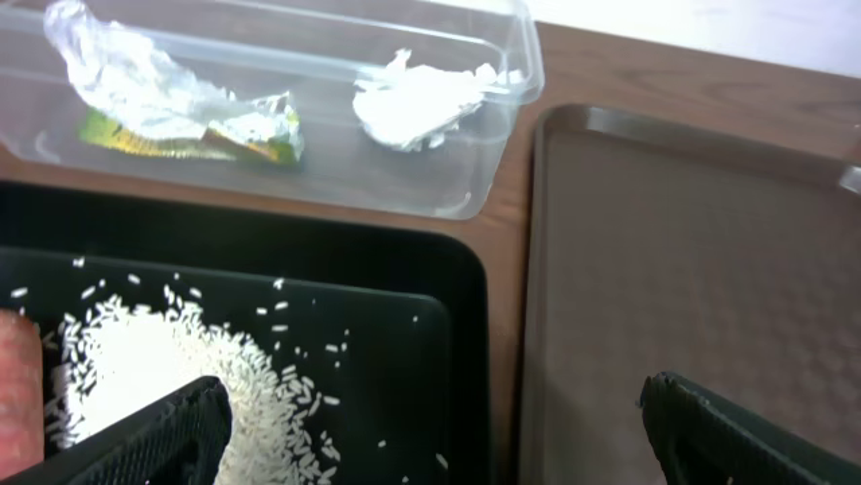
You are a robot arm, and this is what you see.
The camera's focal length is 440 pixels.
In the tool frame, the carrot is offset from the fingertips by 14 cm to the left, 5 cm down and 4 cm forward.
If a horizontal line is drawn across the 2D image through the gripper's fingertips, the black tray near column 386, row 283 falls above it.
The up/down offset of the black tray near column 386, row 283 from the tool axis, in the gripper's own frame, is 5 cm down.
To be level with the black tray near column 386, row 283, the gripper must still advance 13 cm.
